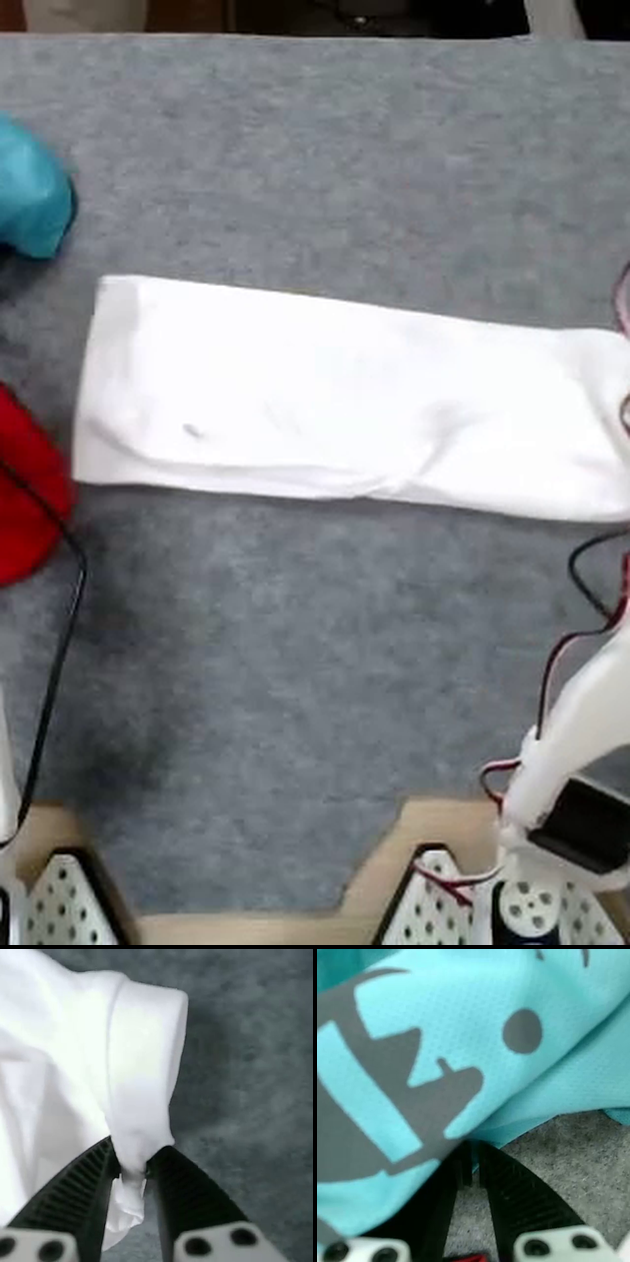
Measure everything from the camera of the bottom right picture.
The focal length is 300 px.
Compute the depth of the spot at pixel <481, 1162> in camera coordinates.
Approx. 11.4 centimeters
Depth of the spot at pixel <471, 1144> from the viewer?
Approx. 12.3 centimeters
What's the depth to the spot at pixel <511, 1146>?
Approx. 12.5 centimeters
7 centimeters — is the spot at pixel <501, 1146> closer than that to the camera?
No
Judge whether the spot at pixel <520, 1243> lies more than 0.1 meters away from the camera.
No
